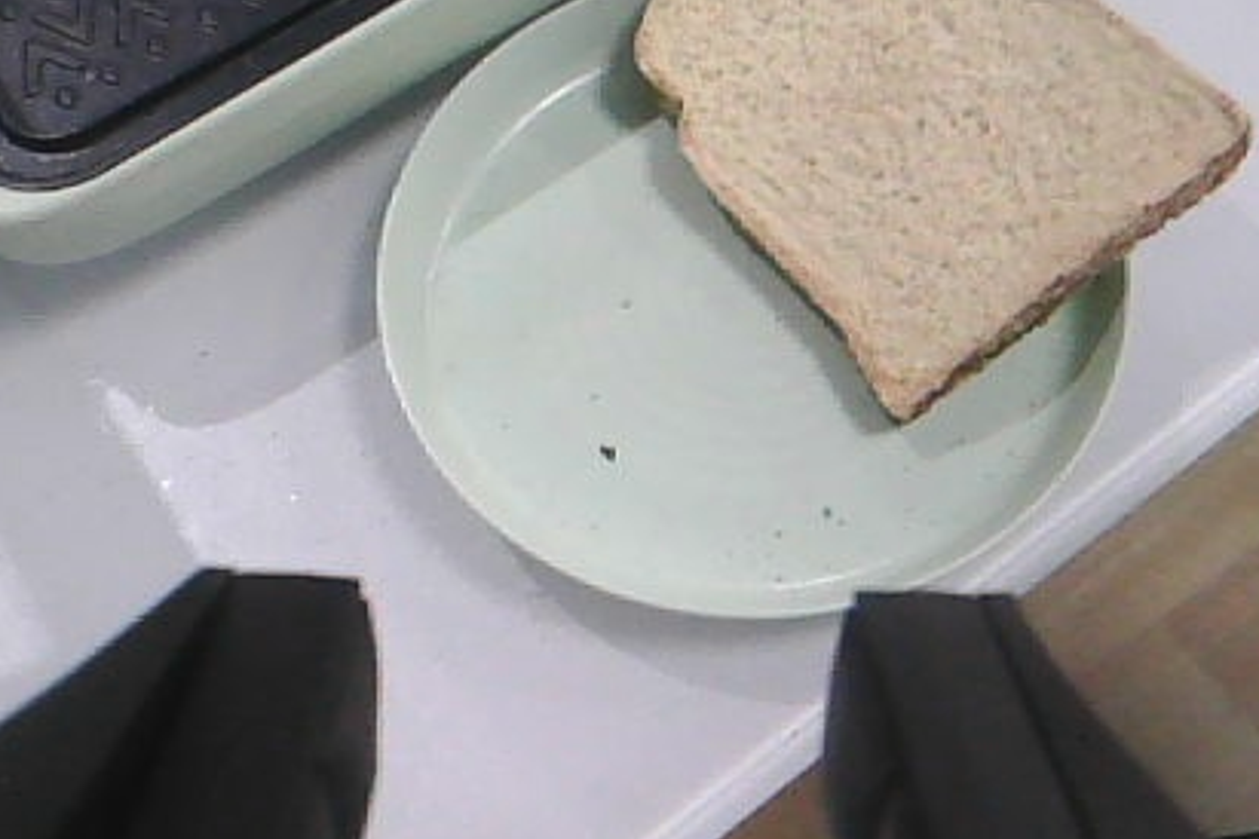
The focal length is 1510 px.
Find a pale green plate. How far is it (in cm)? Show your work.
Pixel: (614, 375)
Opposite edges: (412, 156), (1008, 522)
Apparent size = sqrt((1008 - 412)**2 + (522 - 156)**2) = 699 px
Actual size ~ 17.6 cm
Distance = focal length * actual size / apparent size = 1510 * 17.6 / 699 = 38.0 cm
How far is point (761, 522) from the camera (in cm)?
36.7
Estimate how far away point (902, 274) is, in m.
0.381
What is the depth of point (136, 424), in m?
0.389
